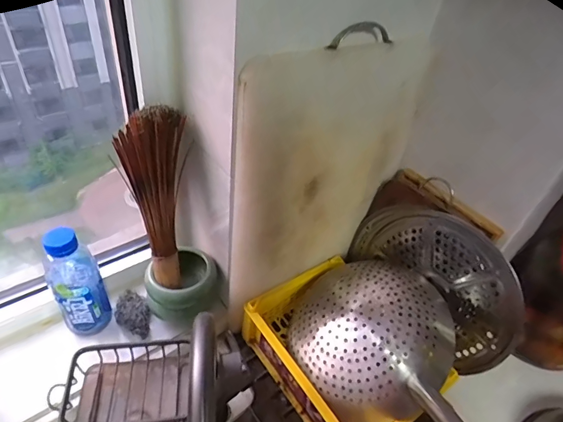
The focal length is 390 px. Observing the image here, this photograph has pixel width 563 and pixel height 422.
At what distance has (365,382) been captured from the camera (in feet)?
1.78

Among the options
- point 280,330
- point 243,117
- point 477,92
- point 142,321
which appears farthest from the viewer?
point 280,330

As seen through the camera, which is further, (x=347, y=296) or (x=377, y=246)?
(x=377, y=246)

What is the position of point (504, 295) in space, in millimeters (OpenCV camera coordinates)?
(332, 125, 577)

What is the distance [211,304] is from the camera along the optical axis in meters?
0.69

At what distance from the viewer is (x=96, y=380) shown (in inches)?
21.53

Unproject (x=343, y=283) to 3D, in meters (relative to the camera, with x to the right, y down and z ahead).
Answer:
(0.101, 0.118, 0.632)

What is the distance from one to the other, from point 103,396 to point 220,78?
45.6cm

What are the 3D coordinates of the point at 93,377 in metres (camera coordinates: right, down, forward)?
(-0.265, 0.235, 0.549)

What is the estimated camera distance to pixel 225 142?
489mm

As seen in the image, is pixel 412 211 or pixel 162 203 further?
pixel 412 211

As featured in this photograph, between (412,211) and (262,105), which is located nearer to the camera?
(262,105)

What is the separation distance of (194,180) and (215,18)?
10.60 inches

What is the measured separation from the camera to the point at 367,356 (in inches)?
21.52

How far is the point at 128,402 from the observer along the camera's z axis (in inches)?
21.20

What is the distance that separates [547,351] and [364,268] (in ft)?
1.25

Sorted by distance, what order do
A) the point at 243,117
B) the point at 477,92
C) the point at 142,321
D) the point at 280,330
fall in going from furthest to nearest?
1. the point at 280,330
2. the point at 142,321
3. the point at 477,92
4. the point at 243,117

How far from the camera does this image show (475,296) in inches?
24.14

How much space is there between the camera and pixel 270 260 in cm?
64.2

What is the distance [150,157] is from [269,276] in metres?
0.28

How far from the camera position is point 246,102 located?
43.1 cm

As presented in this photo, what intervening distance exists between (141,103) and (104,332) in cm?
38.3

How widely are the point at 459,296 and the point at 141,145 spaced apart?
21.31 inches
